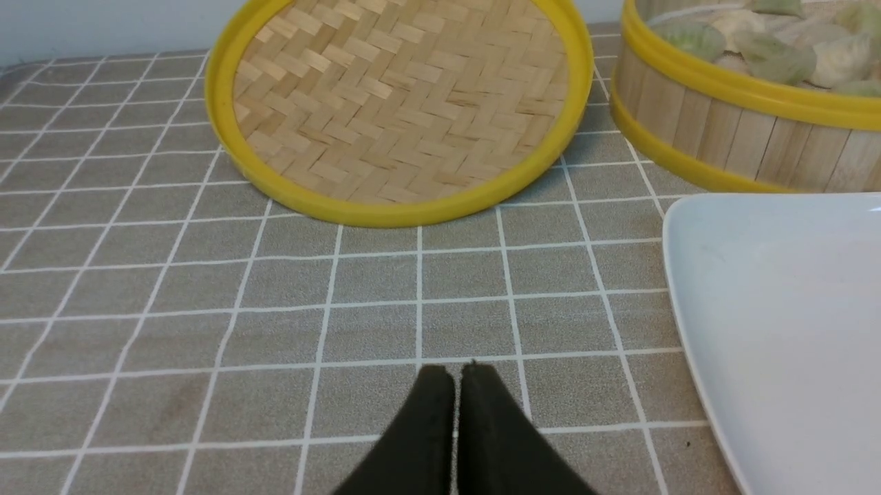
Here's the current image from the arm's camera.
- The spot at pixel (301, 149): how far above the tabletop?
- 16 mm.
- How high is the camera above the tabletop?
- 233 mm.
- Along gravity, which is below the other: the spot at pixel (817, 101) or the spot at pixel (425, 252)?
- The spot at pixel (425, 252).
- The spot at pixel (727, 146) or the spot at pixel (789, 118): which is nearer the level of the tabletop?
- The spot at pixel (727, 146).
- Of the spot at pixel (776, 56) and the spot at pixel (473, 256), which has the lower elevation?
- The spot at pixel (473, 256).
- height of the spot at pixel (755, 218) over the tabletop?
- 17 mm.
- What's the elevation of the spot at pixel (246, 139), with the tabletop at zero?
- 25 mm.
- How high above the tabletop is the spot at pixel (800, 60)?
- 42 mm.
